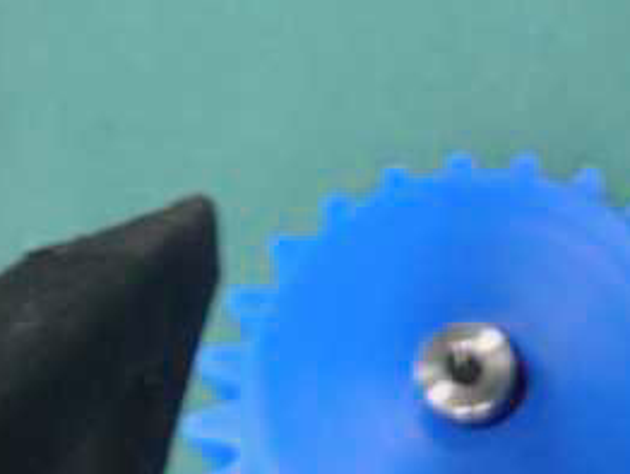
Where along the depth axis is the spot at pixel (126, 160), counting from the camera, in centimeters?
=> 26.8 cm from the camera.
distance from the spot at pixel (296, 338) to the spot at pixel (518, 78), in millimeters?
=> 83 mm
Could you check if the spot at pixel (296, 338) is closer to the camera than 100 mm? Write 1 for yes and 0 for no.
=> 0
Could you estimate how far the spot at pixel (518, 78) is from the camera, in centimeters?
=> It's about 26.3 cm away.
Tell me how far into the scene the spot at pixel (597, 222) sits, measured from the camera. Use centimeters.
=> About 20.0 cm from the camera.
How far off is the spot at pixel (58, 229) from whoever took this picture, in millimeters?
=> I'd say 264 mm.
